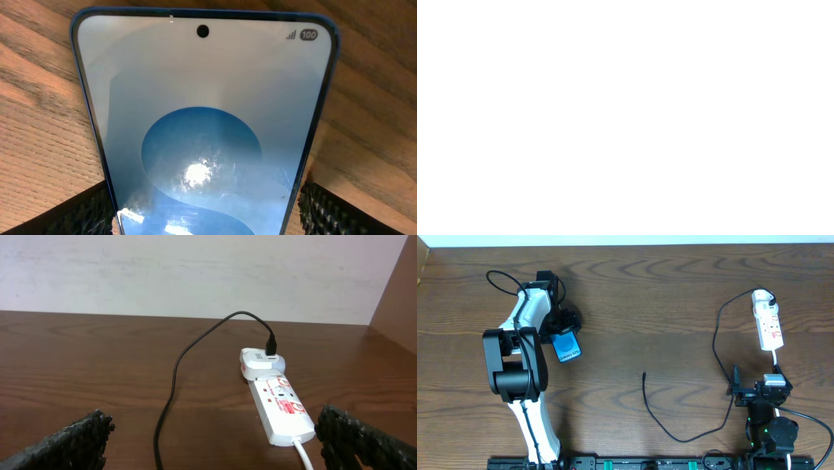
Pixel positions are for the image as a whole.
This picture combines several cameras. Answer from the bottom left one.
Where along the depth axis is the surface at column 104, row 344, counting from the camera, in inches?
18 in
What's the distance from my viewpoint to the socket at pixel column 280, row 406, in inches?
12 in
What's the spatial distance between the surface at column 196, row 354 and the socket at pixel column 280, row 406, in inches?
8 in
